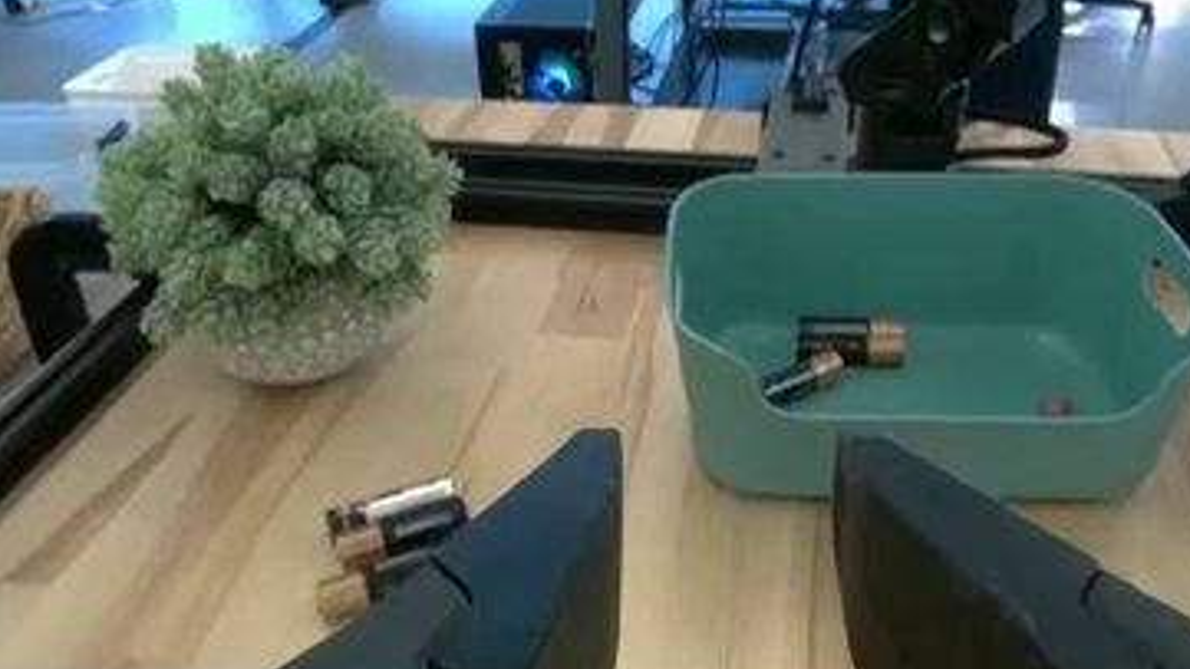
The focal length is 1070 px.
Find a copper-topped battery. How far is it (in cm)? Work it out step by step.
Location: (868, 341)
Opposite edges: (796, 342), (904, 342)
Size in the image = 904 - 796 = 108 px
True size: about 5.0 cm
Depth = focal length * true size / size in the image = 1070 * 5.0 / 108 = 49.5 cm
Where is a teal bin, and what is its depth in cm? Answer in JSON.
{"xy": [1043, 285], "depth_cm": 49.4}
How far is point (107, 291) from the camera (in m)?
0.554
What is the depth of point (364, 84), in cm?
45.6
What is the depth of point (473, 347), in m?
0.515
